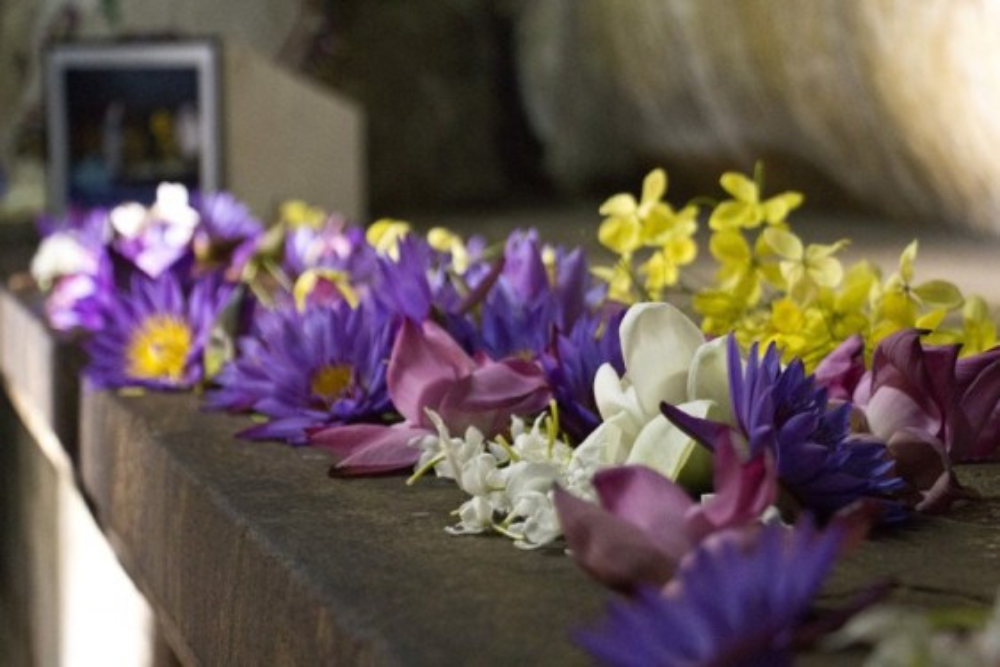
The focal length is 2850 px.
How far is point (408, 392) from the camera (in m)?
1.38
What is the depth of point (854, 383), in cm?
136.3
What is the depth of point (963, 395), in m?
1.34
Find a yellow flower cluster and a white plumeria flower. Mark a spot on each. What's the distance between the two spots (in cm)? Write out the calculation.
Yellow flower cluster: at (776, 276), depth ≈ 148.8 cm
White plumeria flower: at (655, 383), depth ≈ 122.8 cm
Difference across the image ≈ 9.3 cm
Depth difference = 148.8 - 122.8 = 26.0 cm
Total distance = sqrt(difference across the image^2 + depth difference^2) = sqrt(9.3^2 + 26.0^2) = 27.6 cm
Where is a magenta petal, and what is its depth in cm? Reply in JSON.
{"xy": [611, 545], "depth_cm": 106.0}
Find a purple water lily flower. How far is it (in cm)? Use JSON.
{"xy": [799, 436], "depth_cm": 118.2}
